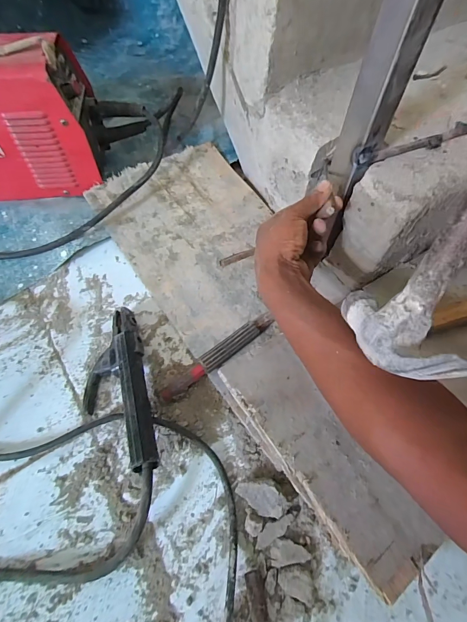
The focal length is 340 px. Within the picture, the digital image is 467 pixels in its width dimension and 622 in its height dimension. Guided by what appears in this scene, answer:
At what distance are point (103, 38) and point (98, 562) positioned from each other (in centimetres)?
104.5

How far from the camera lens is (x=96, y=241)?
1.640 ft

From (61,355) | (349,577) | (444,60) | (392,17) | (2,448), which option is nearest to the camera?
(392,17)

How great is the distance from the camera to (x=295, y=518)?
336 millimetres

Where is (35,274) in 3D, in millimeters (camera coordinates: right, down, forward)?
(-281, -52, 478)

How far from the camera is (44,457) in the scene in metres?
0.364

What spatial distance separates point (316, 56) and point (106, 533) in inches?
23.77

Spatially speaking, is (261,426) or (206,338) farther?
(206,338)

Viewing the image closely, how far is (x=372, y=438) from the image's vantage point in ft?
0.782

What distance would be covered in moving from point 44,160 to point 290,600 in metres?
0.605

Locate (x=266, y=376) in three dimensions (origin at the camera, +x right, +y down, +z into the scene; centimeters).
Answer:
(3.4, 6.7, 34.9)

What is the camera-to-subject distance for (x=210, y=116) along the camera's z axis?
66.7cm

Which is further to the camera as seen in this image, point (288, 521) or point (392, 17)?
point (288, 521)

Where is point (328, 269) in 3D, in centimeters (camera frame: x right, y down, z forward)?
(13.7, -5.9, 48.9)

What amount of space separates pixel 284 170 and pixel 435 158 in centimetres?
18.0

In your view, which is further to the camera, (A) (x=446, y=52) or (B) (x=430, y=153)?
(A) (x=446, y=52)

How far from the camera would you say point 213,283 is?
18.52 inches

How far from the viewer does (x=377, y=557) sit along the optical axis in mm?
284

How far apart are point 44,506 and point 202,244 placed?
0.366 m

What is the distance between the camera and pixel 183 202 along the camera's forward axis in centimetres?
53.7

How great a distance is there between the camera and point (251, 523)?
1.064ft

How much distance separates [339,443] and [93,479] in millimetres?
255

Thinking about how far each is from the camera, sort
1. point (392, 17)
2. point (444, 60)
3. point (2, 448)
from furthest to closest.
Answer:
point (444, 60), point (2, 448), point (392, 17)
